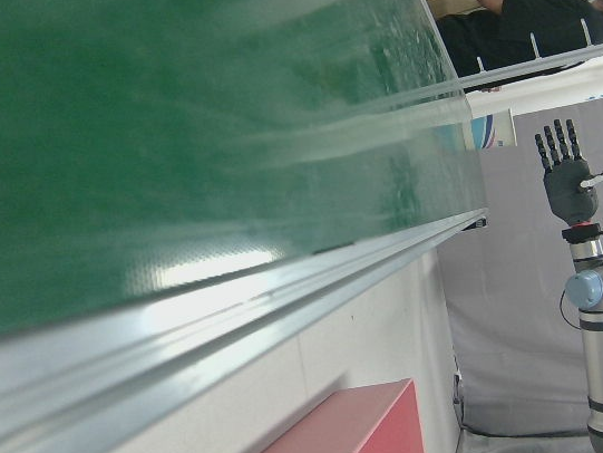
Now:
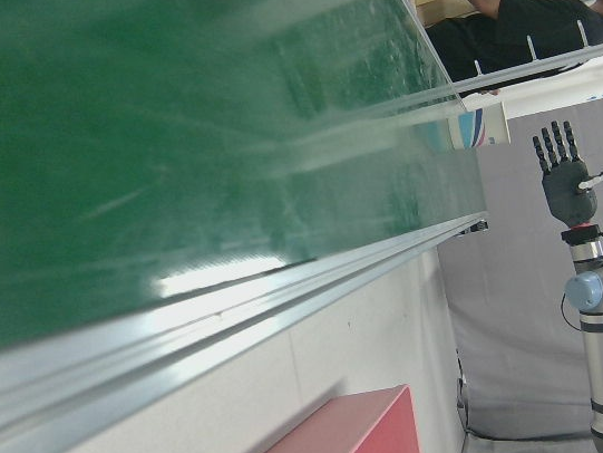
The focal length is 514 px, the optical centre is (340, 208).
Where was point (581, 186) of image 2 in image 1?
[582, 185]
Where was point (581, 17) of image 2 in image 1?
[584, 15]
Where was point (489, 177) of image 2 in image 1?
[490, 175]
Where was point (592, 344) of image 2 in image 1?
[591, 342]
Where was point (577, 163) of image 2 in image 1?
[579, 162]
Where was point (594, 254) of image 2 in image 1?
[594, 253]
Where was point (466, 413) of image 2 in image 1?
[462, 409]
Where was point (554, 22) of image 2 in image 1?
[558, 20]
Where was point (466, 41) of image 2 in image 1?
[469, 38]
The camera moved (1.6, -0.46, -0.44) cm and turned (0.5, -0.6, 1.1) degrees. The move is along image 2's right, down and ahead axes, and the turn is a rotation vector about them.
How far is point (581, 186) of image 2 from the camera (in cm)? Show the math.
In image 1: (582, 185)
Lens distortion: small
With the camera's turn undone = (582, 185) rotated by (-0.5, 0.6, -1.1) degrees = (588, 185)
Disparity in x = 588 - 581 = 7 px, too small to triangulate
Depth by eye: about 123.9 cm
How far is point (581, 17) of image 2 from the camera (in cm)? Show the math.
In image 1: (584, 15)
Lens distortion: small
With the camera's turn undone = (584, 15) rotated by (-0.5, 0.6, -1.1) degrees = (586, 14)
Disparity in x = 586 - 581 = 5 px, too small to triangulate
Depth by eye: about 163.8 cm
